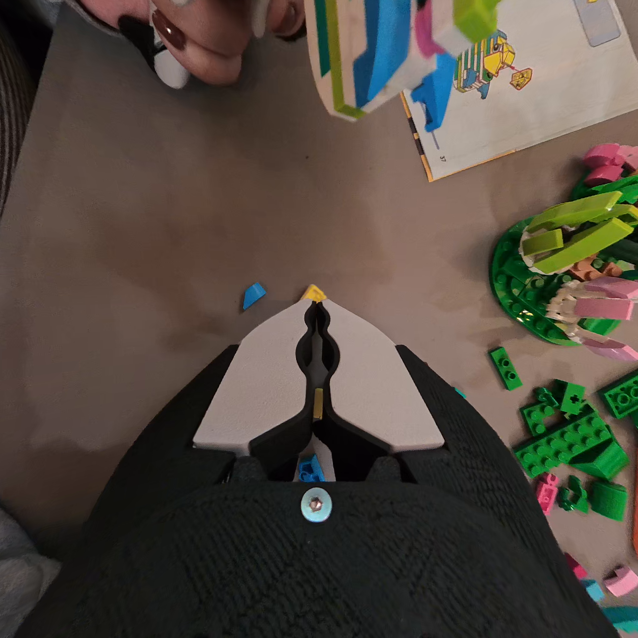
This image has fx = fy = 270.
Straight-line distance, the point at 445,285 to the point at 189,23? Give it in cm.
About 16.3 cm, straight-line.
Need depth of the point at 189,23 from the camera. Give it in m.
0.104 m or so.
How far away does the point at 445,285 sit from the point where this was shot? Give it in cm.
Depth: 15.2 cm.
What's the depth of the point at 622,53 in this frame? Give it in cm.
Maybe 14.9 cm.
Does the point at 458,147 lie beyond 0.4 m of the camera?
no
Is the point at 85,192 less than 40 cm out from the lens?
yes
